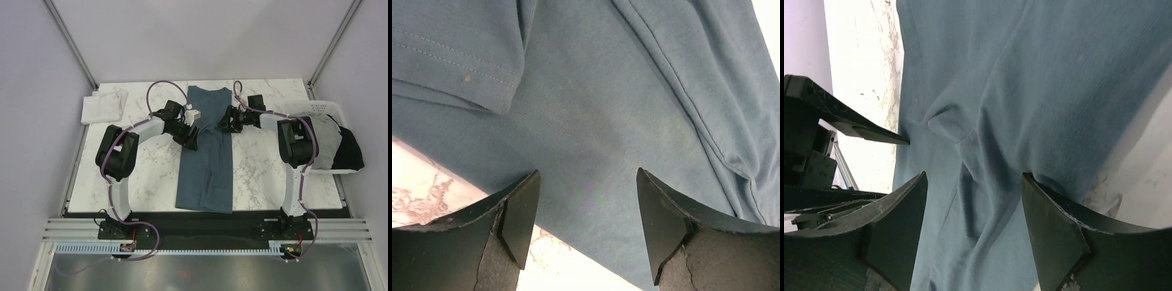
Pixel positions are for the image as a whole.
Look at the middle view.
### Compute the lateral displacement of the tucked-in sleeve hem at [458, 57] from the center of the fingertips. In cm, please. No need to be exact.
left 6

